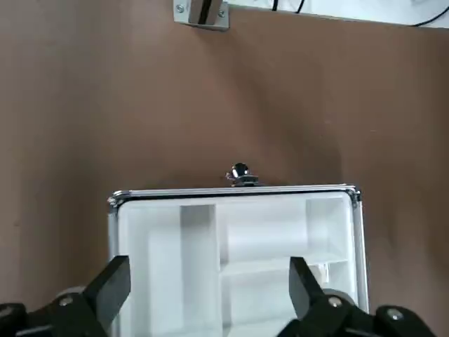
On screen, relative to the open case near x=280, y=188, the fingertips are lower.
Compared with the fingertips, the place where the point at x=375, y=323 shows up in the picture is lower.
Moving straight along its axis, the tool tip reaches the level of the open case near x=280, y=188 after 0.116 meters.
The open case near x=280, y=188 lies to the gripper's right.
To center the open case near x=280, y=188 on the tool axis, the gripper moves 0.060 meters right and 0.021 meters up.
